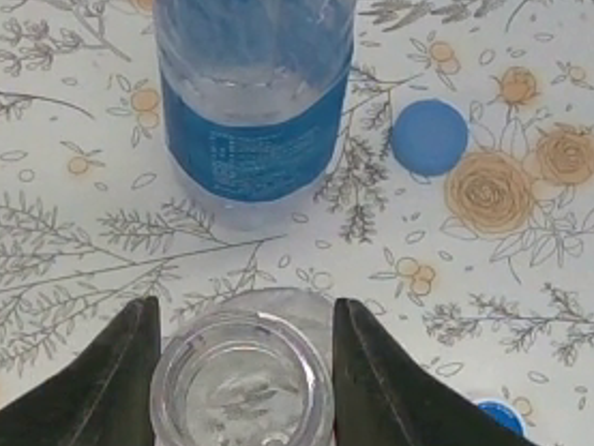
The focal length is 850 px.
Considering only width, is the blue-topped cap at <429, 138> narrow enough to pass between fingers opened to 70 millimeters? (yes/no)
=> Yes.
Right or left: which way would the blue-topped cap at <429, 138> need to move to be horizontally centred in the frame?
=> left
